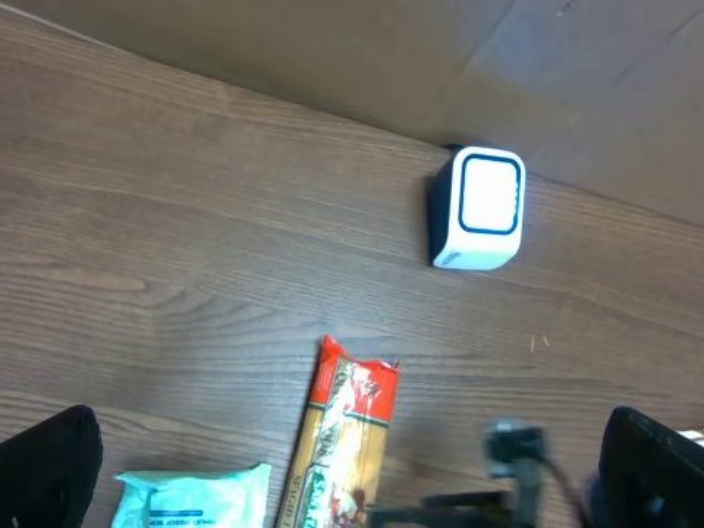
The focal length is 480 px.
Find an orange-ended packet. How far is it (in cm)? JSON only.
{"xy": [349, 409], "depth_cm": 45.5}
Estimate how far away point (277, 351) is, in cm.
49.0
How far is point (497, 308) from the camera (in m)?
0.569
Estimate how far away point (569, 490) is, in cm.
52.4
